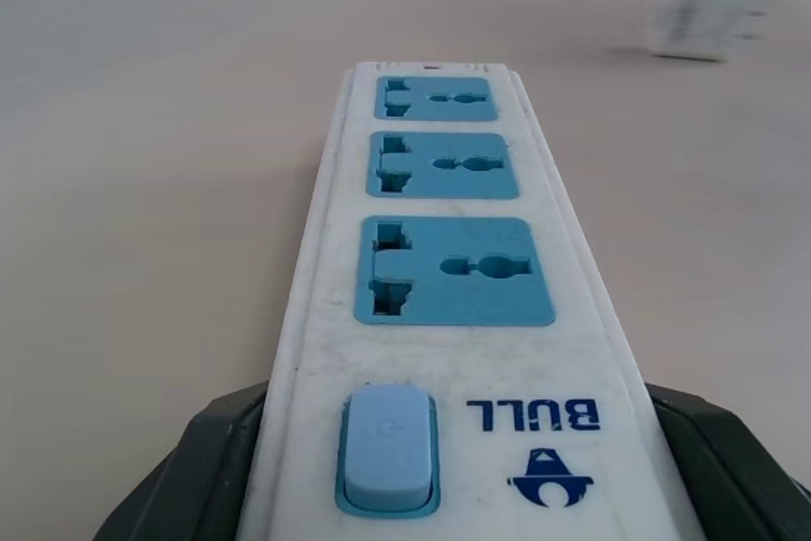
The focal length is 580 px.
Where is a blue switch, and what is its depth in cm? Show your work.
Position in the image: (387, 469)
Endpoints: (339, 451), (437, 451)
Apparent size = 437 - 339 = 98 px
Physical size ~ 1.2 cm
Depth = focal length * physical size / apparent size = 580 * 1.2 / 98 = 7.1 cm
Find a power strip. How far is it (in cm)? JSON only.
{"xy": [469, 513], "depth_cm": 6.9}
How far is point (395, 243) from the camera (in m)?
0.117
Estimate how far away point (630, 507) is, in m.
0.069
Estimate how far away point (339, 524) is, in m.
0.068
